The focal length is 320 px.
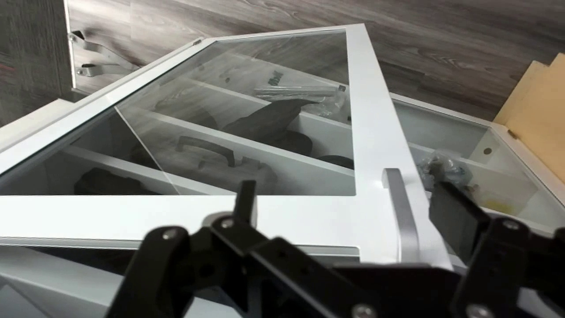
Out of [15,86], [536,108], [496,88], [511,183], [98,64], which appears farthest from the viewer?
[15,86]

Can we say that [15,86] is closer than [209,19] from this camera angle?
No

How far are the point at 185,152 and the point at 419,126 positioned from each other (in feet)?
2.935

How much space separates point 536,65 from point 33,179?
157.4 centimetres

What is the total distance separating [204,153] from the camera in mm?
751

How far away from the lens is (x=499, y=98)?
4.400ft

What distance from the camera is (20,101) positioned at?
1.718 m

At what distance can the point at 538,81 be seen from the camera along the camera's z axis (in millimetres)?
1183

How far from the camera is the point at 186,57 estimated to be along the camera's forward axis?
1102mm

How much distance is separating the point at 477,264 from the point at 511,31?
4.785 ft

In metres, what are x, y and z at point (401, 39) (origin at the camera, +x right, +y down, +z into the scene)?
(0.463, -0.475, 1.278)

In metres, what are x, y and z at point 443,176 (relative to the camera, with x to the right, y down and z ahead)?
(0.492, 0.049, 0.998)

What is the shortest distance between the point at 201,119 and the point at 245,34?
0.633 m

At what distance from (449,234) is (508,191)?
3.583 ft

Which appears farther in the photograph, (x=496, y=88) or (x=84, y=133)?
(x=496, y=88)

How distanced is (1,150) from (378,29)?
1.223m

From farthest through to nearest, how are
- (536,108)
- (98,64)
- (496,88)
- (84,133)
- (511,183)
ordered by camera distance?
(98,64) > (496,88) > (536,108) > (511,183) > (84,133)

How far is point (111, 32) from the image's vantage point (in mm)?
1430

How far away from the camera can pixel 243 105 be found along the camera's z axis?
1.006 meters

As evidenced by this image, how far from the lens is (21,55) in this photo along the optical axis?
156.6cm

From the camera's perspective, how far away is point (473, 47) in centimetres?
125.3

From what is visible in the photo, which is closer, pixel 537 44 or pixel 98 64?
pixel 537 44

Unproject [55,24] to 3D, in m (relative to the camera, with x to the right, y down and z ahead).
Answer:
(-1.025, -0.609, 1.456)
